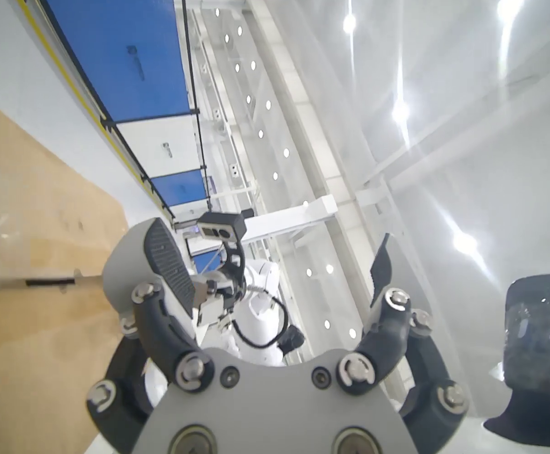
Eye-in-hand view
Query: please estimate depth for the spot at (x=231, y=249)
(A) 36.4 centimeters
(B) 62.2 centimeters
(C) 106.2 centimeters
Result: A
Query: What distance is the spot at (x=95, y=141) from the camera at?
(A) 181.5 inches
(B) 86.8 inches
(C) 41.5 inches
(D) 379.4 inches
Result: B
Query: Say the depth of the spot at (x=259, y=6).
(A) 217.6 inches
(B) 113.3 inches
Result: A
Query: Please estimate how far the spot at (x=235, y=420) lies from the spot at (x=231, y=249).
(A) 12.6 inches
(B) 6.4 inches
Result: A
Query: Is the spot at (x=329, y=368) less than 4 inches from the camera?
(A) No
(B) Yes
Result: B
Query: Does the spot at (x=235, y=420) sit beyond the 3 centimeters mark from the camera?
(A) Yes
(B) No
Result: A
